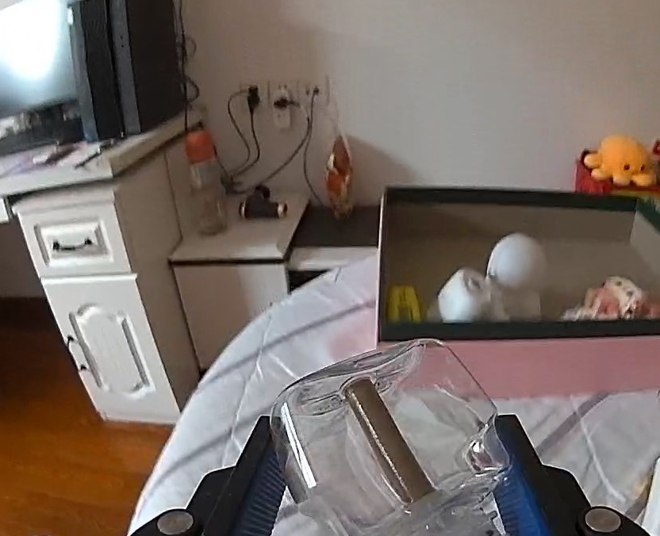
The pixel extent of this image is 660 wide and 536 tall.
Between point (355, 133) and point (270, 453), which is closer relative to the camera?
point (270, 453)

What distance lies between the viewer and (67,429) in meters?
1.21

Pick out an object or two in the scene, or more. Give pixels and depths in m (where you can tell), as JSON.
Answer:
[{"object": "brown stick", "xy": [420, 495], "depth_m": 0.095}, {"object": "pink box", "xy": [562, 359], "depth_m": 0.270}, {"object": "clear glass bottle", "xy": [388, 463]}]

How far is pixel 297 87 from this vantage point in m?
1.29

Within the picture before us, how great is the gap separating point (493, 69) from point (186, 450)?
1.25 m

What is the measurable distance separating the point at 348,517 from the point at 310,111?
1.32 m

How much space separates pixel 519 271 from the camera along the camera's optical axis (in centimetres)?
31.9

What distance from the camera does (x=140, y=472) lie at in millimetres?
1089

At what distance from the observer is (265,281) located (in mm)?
1145

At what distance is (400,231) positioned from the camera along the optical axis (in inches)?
18.77

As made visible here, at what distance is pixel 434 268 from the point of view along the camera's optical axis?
42.8cm

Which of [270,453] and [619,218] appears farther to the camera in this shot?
[619,218]

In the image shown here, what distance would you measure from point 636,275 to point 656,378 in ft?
0.56

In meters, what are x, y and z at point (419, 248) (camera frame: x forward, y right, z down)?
(0.460, 0.084, -0.019)

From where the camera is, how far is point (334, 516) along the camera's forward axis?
0.320 ft

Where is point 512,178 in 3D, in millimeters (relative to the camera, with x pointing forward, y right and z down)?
(1337, 523, -269)

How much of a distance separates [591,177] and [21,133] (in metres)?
1.71

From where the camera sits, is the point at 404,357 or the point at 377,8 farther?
the point at 377,8
